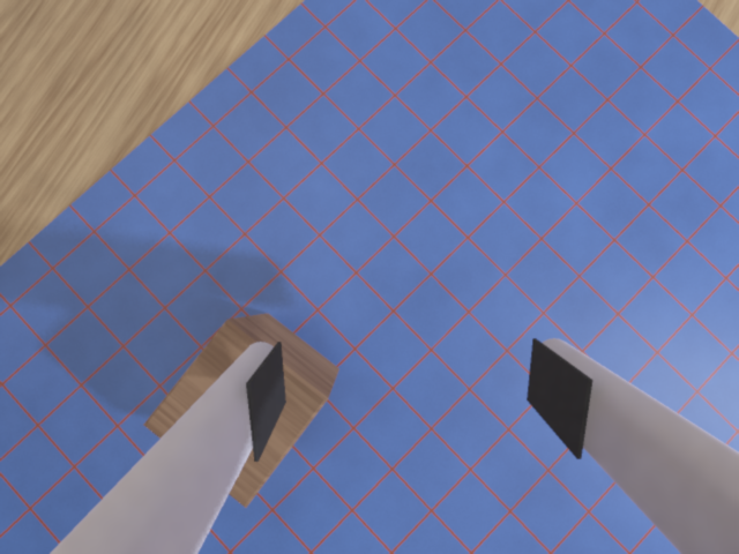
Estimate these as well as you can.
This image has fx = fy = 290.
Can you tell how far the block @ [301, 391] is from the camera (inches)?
4.1 in.
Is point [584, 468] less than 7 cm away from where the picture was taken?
Nope.
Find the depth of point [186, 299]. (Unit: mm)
153 mm.
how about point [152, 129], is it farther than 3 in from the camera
Yep.
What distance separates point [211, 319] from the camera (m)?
0.152 m.
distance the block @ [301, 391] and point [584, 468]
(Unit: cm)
15.3 cm.
